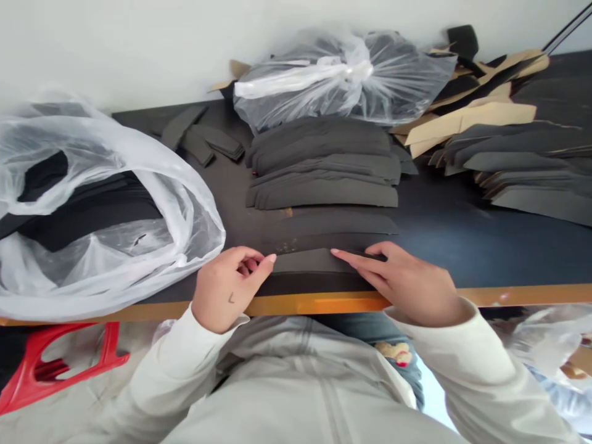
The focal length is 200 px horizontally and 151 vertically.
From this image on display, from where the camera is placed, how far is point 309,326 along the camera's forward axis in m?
0.363

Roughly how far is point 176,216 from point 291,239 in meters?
0.182

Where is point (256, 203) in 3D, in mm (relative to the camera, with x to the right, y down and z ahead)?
(-67, -40, 316)

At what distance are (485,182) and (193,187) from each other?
1.458ft

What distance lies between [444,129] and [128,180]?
1.708ft

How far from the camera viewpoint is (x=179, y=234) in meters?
0.263

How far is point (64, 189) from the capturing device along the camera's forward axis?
238mm

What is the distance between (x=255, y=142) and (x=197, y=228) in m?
0.205

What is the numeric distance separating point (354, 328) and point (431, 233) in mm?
255

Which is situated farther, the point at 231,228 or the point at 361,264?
the point at 231,228

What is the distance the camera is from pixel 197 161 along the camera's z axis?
0.358 meters

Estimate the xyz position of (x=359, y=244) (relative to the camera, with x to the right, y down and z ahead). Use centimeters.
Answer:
(9.0, 4.4, 30.9)

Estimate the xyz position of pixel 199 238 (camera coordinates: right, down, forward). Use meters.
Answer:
(-0.153, 0.035, 0.289)

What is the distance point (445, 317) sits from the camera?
0.743 ft

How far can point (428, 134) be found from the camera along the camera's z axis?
0.367 meters

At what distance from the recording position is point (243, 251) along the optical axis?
0.803 feet

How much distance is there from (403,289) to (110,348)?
4.119 ft

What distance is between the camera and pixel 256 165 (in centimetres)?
31.8

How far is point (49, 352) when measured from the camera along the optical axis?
0.783 metres
